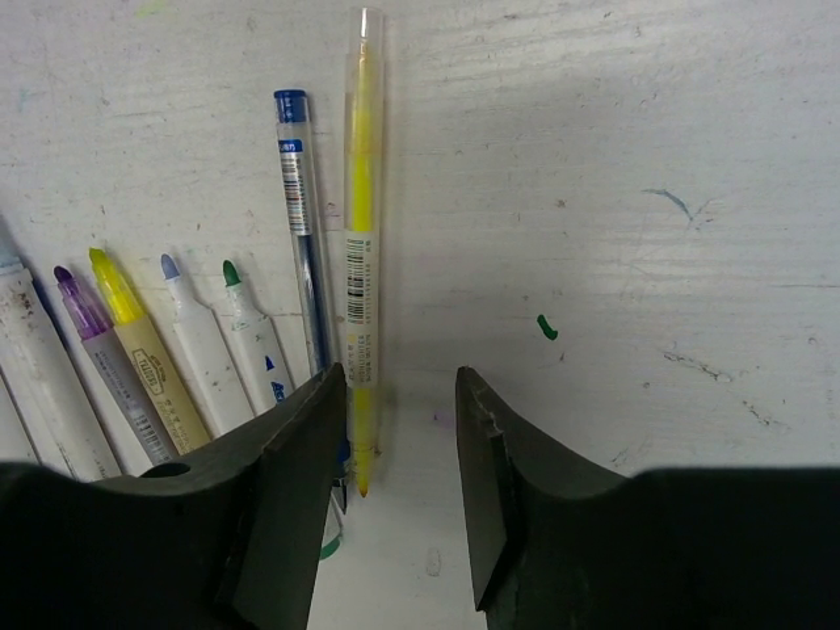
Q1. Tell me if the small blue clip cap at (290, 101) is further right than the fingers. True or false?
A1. False.

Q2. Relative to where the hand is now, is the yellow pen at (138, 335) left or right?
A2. left

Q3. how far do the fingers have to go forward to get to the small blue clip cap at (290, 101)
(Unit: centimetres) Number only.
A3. 4.6

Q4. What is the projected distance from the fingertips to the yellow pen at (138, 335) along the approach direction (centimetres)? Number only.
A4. 2.2

